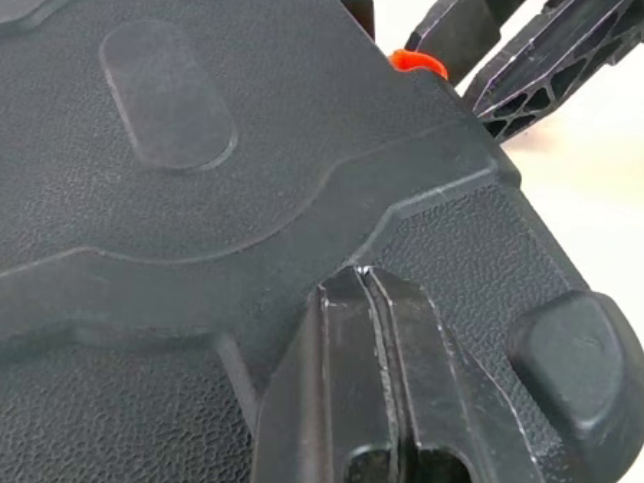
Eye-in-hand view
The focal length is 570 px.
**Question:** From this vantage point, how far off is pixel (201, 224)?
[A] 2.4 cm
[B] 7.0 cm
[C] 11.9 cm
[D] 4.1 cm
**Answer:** [C] 11.9 cm

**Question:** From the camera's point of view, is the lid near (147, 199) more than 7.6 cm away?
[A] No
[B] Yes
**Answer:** [B] Yes

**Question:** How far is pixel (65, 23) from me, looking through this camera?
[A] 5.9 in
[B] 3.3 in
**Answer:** [A] 5.9 in

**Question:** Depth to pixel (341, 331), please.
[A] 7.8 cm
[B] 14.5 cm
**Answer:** [A] 7.8 cm

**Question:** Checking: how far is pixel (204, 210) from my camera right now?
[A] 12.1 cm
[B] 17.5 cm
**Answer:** [A] 12.1 cm

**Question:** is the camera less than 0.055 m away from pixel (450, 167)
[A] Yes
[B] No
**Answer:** [B] No

